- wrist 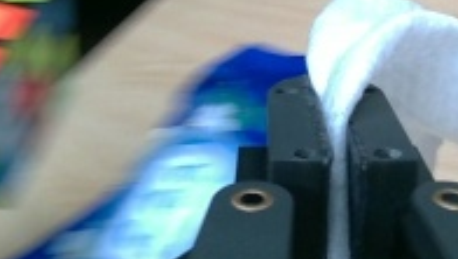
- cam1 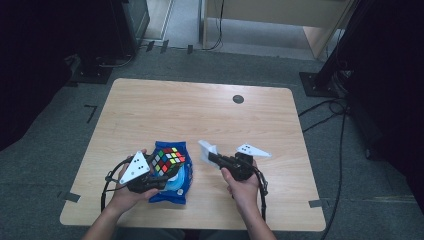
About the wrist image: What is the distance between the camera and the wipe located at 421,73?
11.6 cm
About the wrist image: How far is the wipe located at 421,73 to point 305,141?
4.9 cm
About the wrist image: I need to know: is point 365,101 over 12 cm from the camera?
nope
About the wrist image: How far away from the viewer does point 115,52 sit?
50.0 cm
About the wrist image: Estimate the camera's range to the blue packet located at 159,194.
24.7 cm
